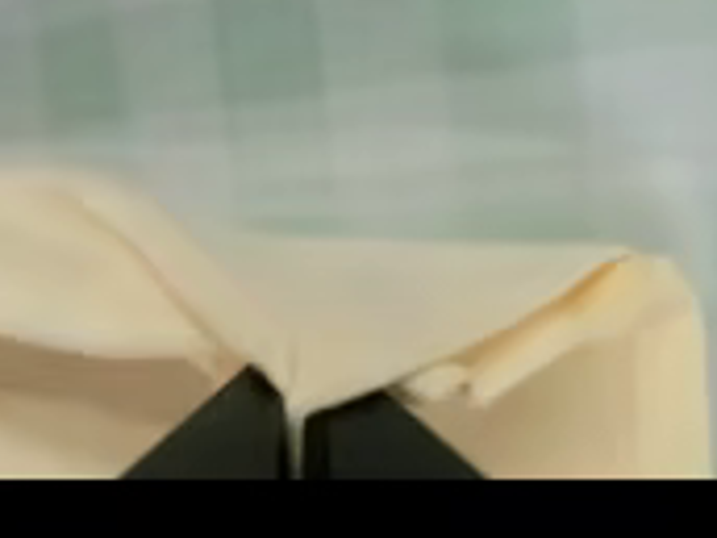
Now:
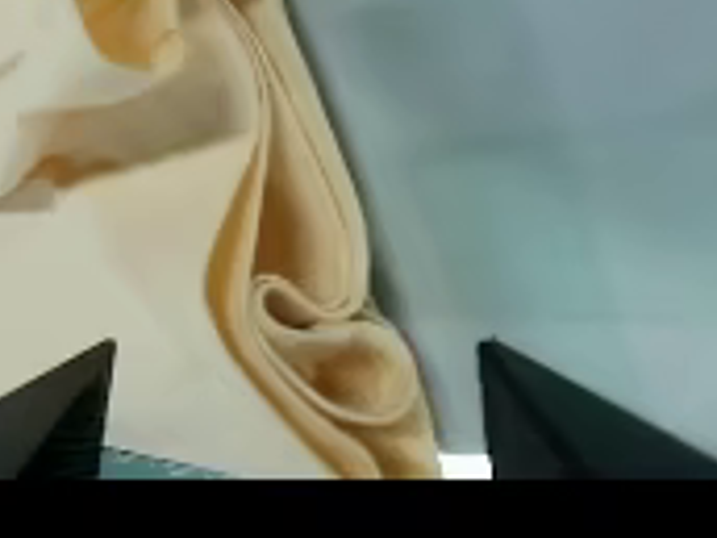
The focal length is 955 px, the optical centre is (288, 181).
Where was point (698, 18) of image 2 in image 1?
out of view
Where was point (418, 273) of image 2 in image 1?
out of view
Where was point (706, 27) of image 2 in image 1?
out of view
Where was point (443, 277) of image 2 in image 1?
out of view
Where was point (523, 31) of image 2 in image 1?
out of view
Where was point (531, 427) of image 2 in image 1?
on the gripper
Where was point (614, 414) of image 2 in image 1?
on the gripper
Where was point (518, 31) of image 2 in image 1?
out of view
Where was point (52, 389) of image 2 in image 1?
on the gripper
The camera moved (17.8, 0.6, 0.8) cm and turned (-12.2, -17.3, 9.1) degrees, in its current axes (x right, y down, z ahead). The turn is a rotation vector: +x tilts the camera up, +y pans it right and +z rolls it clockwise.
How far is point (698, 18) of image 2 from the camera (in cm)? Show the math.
Same point in image 1: out of view, so can't triangulate
Estimated depth: about 15.6 cm
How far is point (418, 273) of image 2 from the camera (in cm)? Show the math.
Same point in image 1: out of view, so can't triangulate
Estimated depth: about 21.9 cm
